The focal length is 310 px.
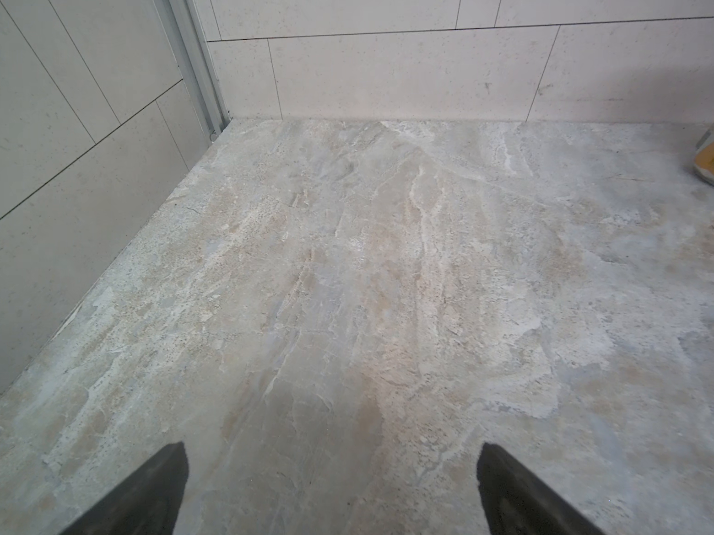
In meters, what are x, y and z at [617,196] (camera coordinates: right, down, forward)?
(0.207, -0.052, 0.269)

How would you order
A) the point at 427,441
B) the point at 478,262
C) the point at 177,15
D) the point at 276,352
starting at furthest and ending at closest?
1. the point at 177,15
2. the point at 478,262
3. the point at 276,352
4. the point at 427,441

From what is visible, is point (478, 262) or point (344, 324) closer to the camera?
point (344, 324)

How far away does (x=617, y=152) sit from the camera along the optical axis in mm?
309

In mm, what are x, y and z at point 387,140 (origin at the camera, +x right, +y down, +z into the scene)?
(31, -129, 346)

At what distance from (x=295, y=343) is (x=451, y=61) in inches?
13.75

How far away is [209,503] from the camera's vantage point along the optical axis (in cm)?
13.7

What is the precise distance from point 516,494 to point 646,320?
0.579 feet

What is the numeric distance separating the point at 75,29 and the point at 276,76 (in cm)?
21.2

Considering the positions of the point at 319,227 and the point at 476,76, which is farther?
the point at 476,76

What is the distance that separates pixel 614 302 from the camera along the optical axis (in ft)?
0.671

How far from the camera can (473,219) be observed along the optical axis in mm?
257

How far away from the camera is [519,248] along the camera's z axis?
0.775 feet

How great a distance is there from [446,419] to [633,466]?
82 millimetres

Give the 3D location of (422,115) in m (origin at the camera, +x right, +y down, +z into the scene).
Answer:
(0.080, -0.178, 0.405)

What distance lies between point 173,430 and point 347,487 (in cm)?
9.9

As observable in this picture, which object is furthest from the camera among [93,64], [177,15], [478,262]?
[177,15]

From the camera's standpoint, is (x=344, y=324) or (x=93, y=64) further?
(x=93, y=64)

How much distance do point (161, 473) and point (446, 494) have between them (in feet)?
0.401

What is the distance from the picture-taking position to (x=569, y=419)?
161 millimetres

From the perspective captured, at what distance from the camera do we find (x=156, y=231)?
27.1cm

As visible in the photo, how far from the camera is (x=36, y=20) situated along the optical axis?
0.698 feet

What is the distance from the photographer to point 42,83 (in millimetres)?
218
